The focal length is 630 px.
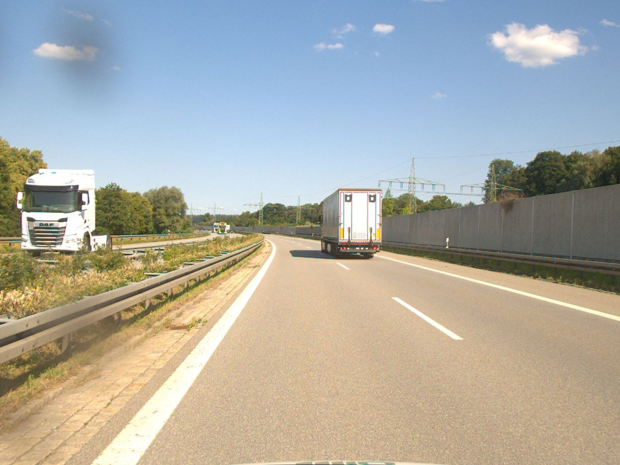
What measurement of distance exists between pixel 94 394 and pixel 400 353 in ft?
12.6

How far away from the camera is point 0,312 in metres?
6.10

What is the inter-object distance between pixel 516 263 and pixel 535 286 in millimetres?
9705

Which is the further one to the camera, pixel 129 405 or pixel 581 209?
pixel 581 209

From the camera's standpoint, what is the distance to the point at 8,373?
19.7ft

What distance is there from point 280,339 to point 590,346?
4.40 m

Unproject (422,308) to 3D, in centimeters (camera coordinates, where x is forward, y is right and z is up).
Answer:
(1322, 238, -153)

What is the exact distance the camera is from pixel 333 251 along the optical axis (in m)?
41.0

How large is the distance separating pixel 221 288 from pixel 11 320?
11877mm

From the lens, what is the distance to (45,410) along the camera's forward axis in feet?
18.2

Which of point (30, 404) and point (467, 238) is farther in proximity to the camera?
point (467, 238)

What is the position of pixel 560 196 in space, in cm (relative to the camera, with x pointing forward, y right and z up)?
(2619, 1049, 144)

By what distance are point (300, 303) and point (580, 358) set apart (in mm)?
6960

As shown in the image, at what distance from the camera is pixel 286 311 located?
1248cm

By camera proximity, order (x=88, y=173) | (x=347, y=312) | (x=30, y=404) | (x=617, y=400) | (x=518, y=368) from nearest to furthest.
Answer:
(x=30, y=404)
(x=617, y=400)
(x=518, y=368)
(x=347, y=312)
(x=88, y=173)

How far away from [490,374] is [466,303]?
7290 mm

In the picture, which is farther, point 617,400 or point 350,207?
point 350,207

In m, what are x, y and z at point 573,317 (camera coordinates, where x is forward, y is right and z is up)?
(12.02, 5.07, -1.55)

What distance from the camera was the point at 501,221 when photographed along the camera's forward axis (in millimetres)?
33165

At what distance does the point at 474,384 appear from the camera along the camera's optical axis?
21.4 feet

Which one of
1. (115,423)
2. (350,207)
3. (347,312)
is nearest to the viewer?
(115,423)

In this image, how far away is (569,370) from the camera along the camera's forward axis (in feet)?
23.7

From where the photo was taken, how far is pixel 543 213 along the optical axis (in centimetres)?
2781
